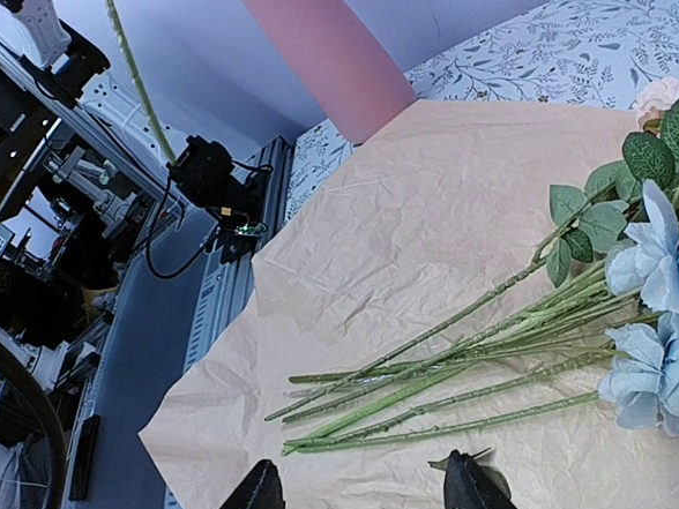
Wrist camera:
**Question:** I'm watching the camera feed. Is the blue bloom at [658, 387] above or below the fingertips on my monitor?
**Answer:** Above.

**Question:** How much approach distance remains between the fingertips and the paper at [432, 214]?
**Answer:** Roughly 279 mm.

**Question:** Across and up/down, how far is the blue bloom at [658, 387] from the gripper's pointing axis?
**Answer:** 143 mm to the right / 24 mm down.

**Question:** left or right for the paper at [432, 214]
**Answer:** Right.

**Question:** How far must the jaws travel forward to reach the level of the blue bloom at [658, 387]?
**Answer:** Roughly 46 mm.

